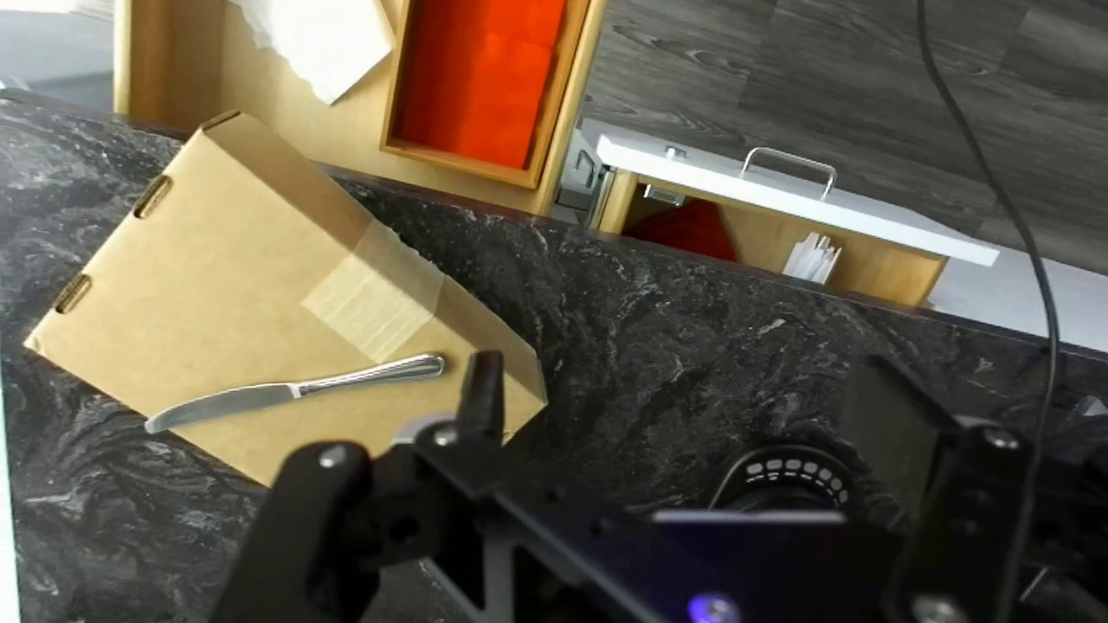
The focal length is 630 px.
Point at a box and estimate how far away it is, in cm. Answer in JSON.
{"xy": [248, 286], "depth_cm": 45.3}
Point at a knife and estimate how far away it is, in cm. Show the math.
Pixel: (255, 396)
Edges: (148, 419), (444, 361)
Span in the image = √((444 - 148)² + (419 - 361)²) = 302 px
Actual span ≈ 22.9 cm
Depth = focal length · actual span / span in the image = 630 · 22.9 / 302 = 47.8 cm
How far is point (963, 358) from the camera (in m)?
0.665
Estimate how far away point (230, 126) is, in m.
0.443
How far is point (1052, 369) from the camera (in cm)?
66.8
